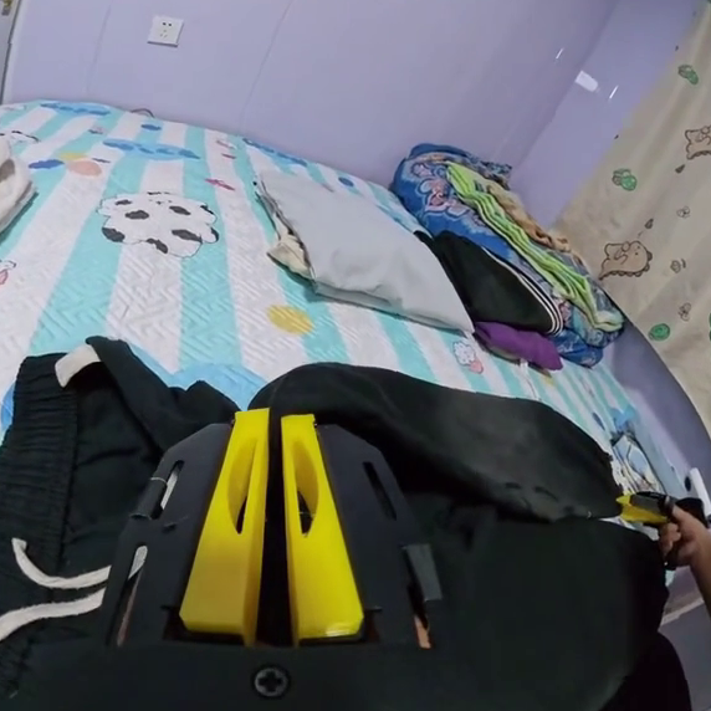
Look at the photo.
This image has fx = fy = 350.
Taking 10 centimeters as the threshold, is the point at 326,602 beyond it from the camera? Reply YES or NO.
NO.
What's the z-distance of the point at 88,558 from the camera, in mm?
Its depth is about 127 millimeters.
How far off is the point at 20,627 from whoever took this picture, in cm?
About 8 centimeters.
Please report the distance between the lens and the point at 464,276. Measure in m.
It's about 0.77 meters away.
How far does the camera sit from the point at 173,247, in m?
About 0.42 meters.
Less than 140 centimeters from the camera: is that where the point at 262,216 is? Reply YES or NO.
YES.
